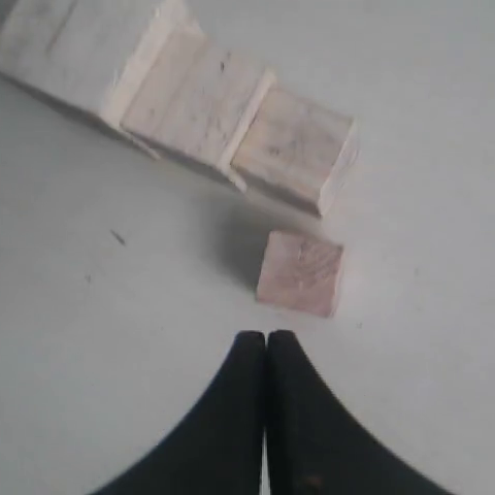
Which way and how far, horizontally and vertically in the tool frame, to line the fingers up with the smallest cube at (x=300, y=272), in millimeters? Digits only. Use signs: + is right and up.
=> +18, -35
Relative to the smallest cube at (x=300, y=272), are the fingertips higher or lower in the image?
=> lower
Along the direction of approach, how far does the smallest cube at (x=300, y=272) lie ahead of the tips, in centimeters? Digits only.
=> 12.6
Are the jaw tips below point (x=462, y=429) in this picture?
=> no
